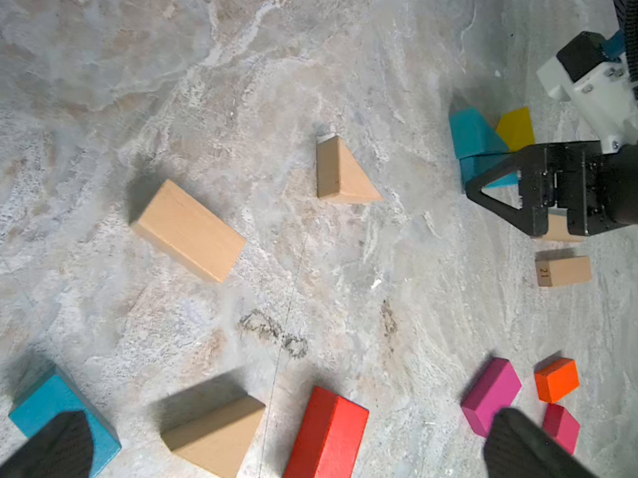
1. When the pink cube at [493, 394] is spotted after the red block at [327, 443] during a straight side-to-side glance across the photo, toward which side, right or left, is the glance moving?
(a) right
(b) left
a
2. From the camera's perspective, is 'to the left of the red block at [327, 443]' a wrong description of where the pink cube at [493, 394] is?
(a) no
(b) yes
b
